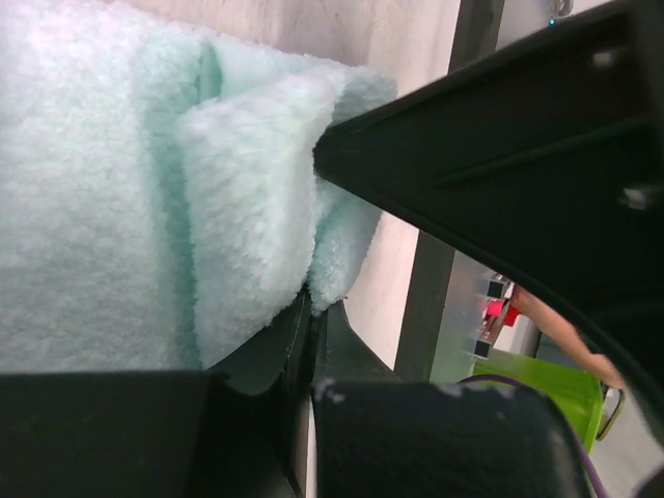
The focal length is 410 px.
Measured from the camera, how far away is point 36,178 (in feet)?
0.251

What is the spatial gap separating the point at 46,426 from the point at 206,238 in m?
0.075

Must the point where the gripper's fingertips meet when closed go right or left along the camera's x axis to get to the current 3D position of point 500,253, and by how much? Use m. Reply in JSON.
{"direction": "right", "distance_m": 0.048}

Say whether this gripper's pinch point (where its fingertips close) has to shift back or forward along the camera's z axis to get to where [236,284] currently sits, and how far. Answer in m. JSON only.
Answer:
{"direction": "back", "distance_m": 0.046}

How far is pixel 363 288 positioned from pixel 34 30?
0.183 m

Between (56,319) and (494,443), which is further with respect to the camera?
(56,319)

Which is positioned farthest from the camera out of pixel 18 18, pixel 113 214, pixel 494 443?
pixel 113 214

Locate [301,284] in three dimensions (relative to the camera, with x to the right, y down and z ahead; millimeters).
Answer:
(-9, 9, 123)

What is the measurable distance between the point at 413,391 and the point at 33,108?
0.271 feet

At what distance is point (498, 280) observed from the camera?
761 mm

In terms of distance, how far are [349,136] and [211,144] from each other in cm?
3.9

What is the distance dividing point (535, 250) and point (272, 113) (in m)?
0.073

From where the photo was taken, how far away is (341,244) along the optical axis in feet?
0.423

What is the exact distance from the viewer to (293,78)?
10.4cm

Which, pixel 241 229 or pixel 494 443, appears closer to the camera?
pixel 494 443

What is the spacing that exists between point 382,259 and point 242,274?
0.502 ft

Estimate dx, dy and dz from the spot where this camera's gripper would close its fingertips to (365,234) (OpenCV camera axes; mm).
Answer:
(17, -23, -13)

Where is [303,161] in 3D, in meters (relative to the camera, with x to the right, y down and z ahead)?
(-0.007, -0.025, 0.108)

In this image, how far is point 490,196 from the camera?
0.102 metres

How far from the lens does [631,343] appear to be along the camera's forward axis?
8.9 centimetres

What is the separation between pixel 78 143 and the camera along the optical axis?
3.21 inches

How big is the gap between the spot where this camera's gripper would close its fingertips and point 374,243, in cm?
8.7

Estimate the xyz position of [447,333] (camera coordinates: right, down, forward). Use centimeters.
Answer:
(14.2, 9.6, 49.0)

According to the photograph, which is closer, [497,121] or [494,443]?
[494,443]

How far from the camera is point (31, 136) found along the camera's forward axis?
0.074 metres

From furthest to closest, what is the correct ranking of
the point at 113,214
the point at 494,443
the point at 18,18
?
the point at 113,214 > the point at 18,18 > the point at 494,443

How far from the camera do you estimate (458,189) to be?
105mm
